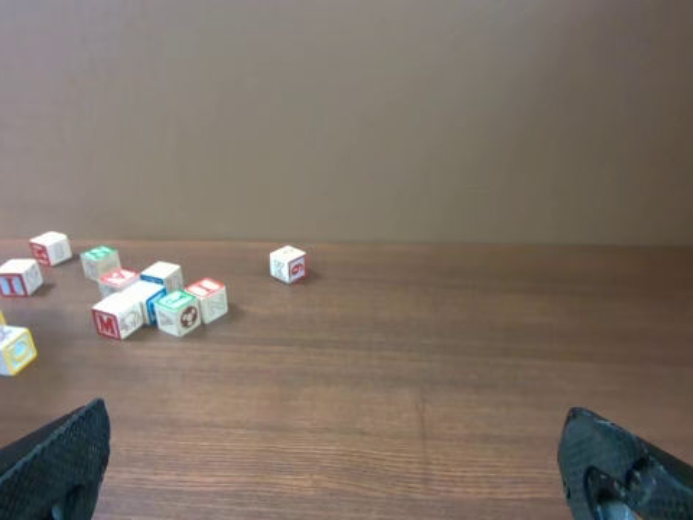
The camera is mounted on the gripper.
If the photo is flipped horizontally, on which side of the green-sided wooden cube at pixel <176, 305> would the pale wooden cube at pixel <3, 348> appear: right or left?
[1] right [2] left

[1] right

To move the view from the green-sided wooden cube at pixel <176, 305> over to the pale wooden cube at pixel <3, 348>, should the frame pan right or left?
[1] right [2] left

[2] left

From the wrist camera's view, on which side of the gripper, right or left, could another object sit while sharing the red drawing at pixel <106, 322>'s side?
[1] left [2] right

[1] left

